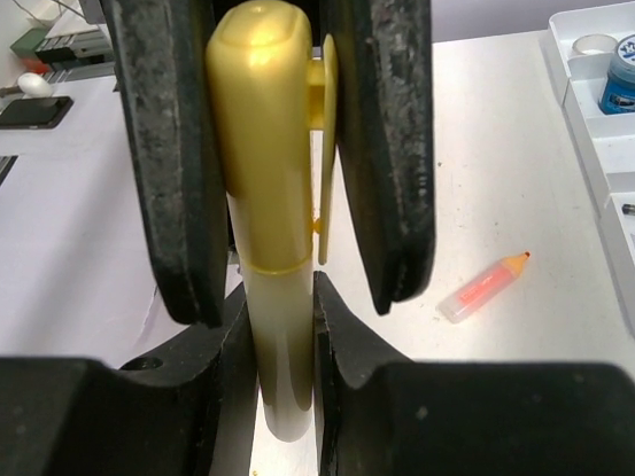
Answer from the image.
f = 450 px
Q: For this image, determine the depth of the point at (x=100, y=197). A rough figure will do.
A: about 66 cm
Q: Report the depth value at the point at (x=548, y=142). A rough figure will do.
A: about 52 cm
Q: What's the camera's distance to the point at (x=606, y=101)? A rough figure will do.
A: about 50 cm
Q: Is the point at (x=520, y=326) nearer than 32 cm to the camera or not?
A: no
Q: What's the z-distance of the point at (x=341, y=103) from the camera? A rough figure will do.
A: about 7 cm
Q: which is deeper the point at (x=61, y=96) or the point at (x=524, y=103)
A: the point at (x=61, y=96)
